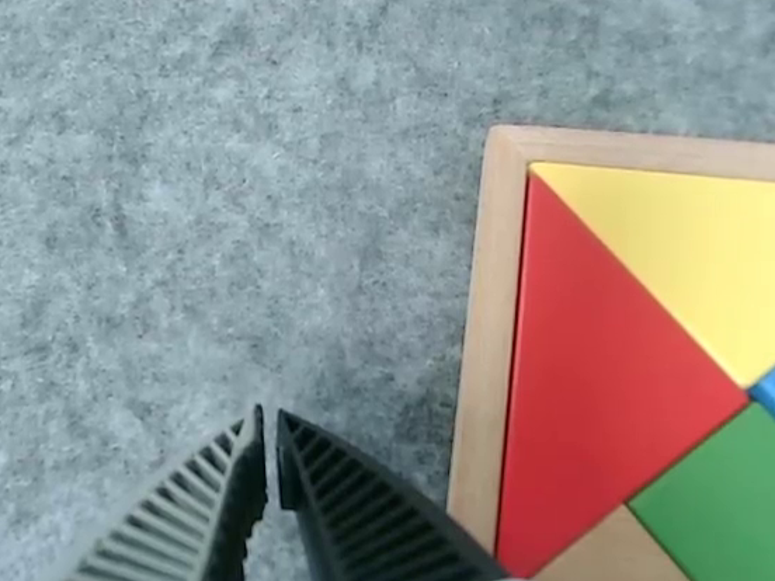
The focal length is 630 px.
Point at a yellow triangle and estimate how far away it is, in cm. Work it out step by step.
Pixel: (699, 237)
Opposite edges: (639, 279), (742, 180)
Size in the image = sqrt((742 - 639)^2 + (279 - 180)^2) = 143 px
Real size ≈ 3.5 cm
Distance = focal length * real size / size in the image = 630 * 3.5 / 143 = 15.4 cm
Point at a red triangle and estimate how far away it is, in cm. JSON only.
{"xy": [615, 392], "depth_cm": 14.6}
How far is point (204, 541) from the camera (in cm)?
9.4
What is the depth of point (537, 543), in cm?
14.3
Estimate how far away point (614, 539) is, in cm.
14.1
